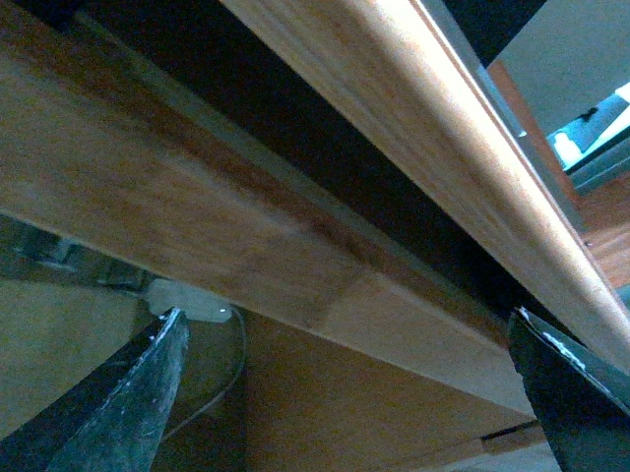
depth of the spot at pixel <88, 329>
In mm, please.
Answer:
740 mm
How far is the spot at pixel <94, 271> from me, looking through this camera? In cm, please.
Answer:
79.1 cm
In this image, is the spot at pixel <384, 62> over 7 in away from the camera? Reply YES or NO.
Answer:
NO
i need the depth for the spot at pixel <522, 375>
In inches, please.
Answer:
3.7 in
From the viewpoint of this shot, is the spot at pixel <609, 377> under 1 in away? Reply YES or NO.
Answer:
NO
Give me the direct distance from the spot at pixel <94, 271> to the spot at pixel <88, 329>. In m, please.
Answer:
0.119 m
